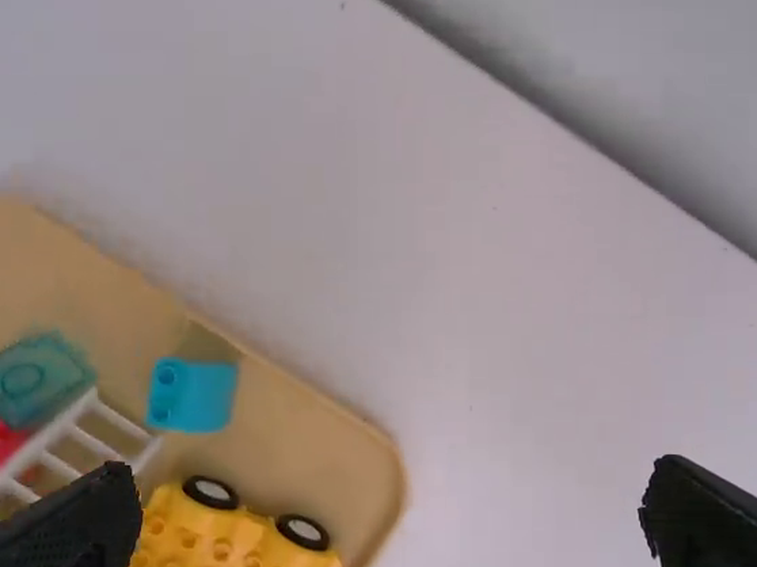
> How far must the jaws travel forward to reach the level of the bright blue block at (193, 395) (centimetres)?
13.1
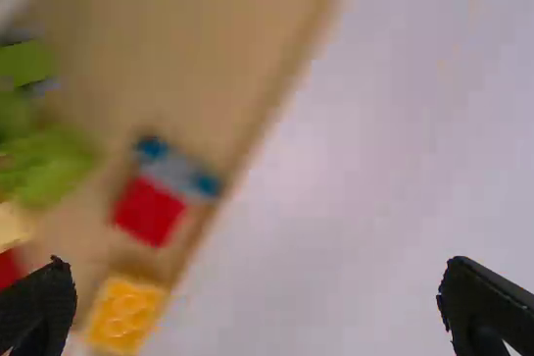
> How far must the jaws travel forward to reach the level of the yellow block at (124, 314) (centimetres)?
9.2
